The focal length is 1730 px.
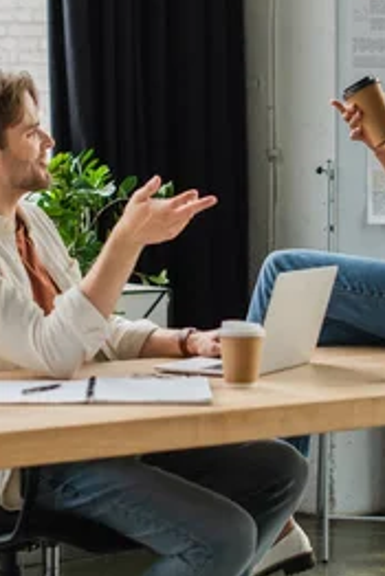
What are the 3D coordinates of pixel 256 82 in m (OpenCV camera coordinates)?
(0.20, -0.66, 5.51)

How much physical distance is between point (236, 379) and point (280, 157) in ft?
8.69

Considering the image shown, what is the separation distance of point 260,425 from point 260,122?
2.96 m

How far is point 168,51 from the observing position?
5.41 m

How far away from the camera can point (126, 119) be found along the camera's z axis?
17.4 feet

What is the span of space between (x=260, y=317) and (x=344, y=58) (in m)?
1.85

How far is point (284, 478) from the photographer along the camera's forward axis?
3.21m

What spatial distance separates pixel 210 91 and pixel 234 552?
272 cm

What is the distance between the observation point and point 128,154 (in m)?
5.30

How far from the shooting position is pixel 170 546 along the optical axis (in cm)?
292

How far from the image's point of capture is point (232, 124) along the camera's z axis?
5.45 m

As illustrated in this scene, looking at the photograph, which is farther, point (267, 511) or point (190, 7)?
point (190, 7)

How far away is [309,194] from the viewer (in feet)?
17.6

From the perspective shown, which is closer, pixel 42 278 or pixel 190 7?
pixel 42 278

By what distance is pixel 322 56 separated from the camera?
17.3 ft

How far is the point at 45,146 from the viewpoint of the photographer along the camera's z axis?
10.0 ft

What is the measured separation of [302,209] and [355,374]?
236 cm

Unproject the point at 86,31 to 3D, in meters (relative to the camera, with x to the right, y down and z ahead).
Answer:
(-0.32, -0.77, 5.22)

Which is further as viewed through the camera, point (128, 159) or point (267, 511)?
point (128, 159)

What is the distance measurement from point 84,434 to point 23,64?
3.23m

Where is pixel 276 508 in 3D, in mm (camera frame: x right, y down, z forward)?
(155, 410, 3212)
